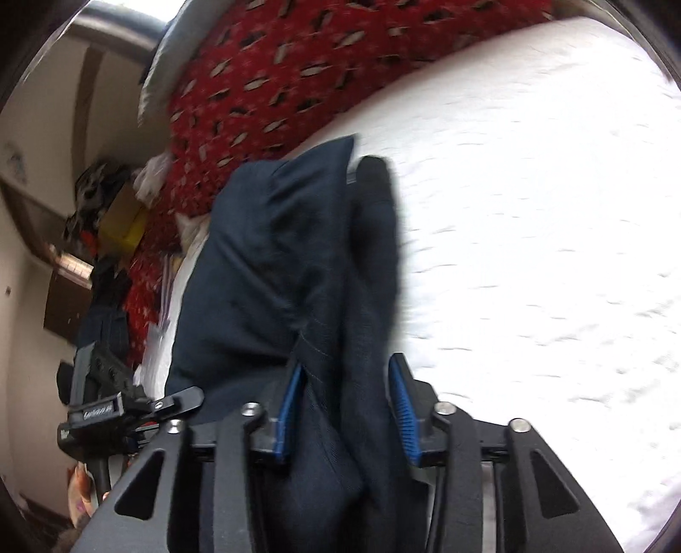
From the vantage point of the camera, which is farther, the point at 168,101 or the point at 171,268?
the point at 171,268

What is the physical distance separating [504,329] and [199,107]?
0.545 meters

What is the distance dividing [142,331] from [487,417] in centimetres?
103.5

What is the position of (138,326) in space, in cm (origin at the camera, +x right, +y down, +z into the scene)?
(-75.4, 13.5, 74.2)

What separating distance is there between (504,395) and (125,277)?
1.150 meters

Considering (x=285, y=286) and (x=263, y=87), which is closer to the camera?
(x=285, y=286)

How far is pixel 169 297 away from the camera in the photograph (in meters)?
0.678

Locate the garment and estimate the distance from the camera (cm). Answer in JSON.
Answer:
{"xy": [276, 271], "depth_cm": 13.2}

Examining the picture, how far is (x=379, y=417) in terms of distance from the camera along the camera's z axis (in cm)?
9.3

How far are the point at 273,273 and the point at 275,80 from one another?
370mm

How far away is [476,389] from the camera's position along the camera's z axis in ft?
0.278

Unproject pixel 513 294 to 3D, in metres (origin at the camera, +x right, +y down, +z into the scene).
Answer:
(0.068, 0.002, 0.089)

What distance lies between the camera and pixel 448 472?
4.9 cm

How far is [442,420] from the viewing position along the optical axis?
0.067 metres

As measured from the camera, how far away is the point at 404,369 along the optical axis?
0.317 ft

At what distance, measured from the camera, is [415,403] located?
78mm

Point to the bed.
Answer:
[533, 212]

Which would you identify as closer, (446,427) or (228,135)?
(446,427)

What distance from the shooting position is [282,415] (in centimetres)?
7.6

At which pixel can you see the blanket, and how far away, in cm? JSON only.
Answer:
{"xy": [272, 85], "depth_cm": 31.0}
